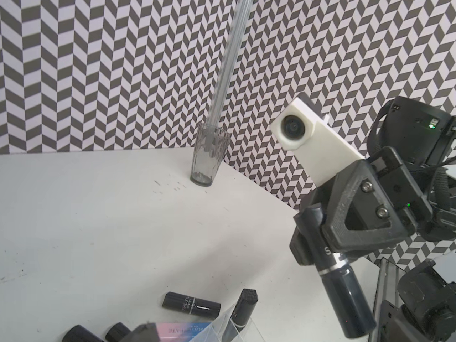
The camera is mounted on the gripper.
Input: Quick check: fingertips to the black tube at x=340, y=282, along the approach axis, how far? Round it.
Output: 5 centimeters or so.
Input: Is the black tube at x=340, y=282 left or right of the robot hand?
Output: Should be right.
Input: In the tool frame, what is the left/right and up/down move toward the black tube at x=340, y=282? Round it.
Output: Shift 5 centimeters right and 2 centimeters down.
